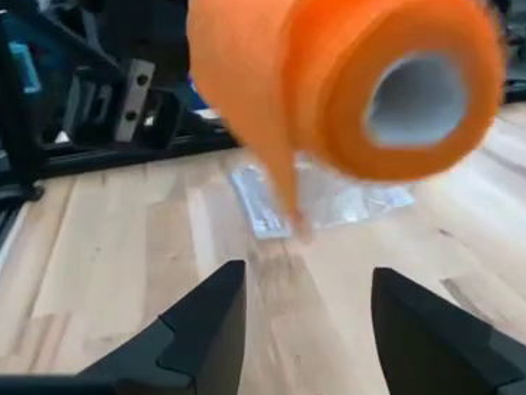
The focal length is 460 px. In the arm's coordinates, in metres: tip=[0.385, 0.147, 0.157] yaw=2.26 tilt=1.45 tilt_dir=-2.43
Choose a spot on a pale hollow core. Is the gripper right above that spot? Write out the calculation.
Pale hollow core: at (416, 109)
Where the gripper would land: (315, 282)
Offset right in the picture ≈ 0.023 m
Offset up in the picture ≈ -0.003 m
Picture right, in the arm's axes = (cos(yaw), sin(yaw)) = (cos(2.26), sin(2.26)) = (-0.636, 0.772)
Picture up, in the arm's axes = (-sin(yaw), cos(yaw)) = (-0.772, -0.636)
Move = offset right × picture right + offset up × picture up = 0.023 × (-0.636, 0.772) + (-0.003) × (-0.772, -0.636) = (-0.012, 0.020) m
Target = tip + move = (0.385, 0.147) + (-0.012, 0.020) = (0.373, 0.167) m
Distance to move = √((-0.012)² + 0.020²) = 0.023 m
Lined up (within 0.02 m)? 0.023 ≥ 0.02, so no
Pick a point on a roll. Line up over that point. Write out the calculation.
Roll: at (347, 49)
Where the gripper would land: (315, 282)
Offset right in the picture ≈ 0.010 m
Offset up in the picture ≈ -0.012 m (as if seen from straight overhead; perspective puts the point's pixel above the landing spot)
Picture right, in the arm's axes = (cos(yaw), sin(yaw)) = (cos(2.26), sin(2.26)) = (-0.636, 0.772)
Picture up, in the arm's axes = (-sin(yaw), cos(yaw)) = (-0.772, -0.636)
Move = offset right × picture right + offset up × picture up = 0.010 × (-0.636, 0.772) + (-0.012) × (-0.772, -0.636) = (0.003, 0.015) m
Target = tip + move = (0.385, 0.147) + (0.003, 0.015) = (0.388, 0.162) m
Distance to move = √(0.003² + 0.015²) = 0.015 m
Lined up to begin with (within 0.02 m)? 0.015 < 0.02, so yes
